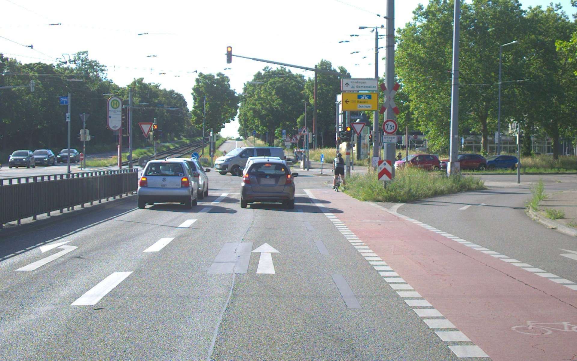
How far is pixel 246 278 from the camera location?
43.5 ft

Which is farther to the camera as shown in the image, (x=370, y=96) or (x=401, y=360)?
(x=370, y=96)

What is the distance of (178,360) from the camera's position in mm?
7968

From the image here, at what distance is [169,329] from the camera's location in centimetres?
944

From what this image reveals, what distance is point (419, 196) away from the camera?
128 feet

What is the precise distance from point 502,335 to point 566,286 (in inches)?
165

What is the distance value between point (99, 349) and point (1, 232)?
441 inches

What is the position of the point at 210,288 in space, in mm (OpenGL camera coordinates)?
(-919, -1326, -12379)

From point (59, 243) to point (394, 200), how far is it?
21.2 metres

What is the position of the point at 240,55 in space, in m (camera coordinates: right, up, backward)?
(-2.35, 6.09, -52.26)

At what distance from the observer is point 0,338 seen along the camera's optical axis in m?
8.93

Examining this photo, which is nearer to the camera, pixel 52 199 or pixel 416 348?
pixel 416 348

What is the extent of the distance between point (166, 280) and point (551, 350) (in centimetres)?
567

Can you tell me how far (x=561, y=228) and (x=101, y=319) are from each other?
17.7 meters

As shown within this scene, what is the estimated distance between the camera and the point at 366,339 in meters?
9.02

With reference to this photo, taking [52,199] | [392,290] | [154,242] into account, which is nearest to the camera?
[392,290]

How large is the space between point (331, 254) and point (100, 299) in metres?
6.41

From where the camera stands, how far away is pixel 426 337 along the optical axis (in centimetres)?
909

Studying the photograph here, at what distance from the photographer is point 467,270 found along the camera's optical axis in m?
14.8

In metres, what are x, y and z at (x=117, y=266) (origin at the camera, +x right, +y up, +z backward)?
(-2.39, -1.26, -14.50)

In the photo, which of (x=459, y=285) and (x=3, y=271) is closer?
(x=459, y=285)

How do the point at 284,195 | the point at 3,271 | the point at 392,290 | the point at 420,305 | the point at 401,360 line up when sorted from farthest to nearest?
the point at 284,195 > the point at 3,271 > the point at 392,290 > the point at 420,305 > the point at 401,360

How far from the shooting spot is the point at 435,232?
22.5 meters
